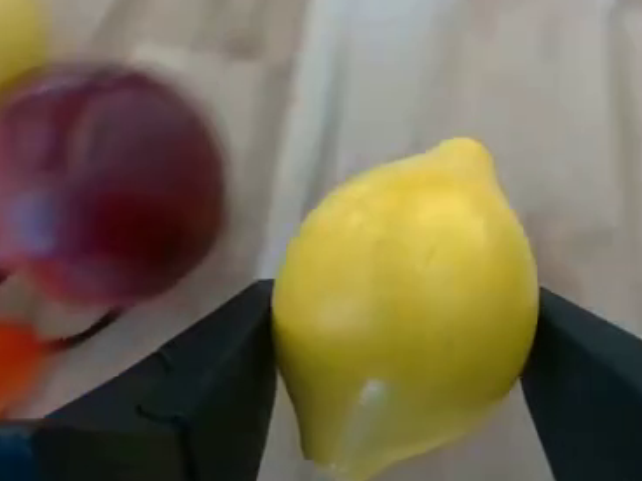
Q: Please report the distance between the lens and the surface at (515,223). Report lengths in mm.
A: 92 mm.
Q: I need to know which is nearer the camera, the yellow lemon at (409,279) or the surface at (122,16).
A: The yellow lemon at (409,279) is nearer the lens.
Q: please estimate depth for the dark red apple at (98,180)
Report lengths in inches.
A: Close to 3.9 in.
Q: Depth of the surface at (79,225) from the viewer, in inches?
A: Somewhere near 3.8 in.
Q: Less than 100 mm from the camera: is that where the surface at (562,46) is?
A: no
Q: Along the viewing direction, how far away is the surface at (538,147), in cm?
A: 14.8 cm or so.
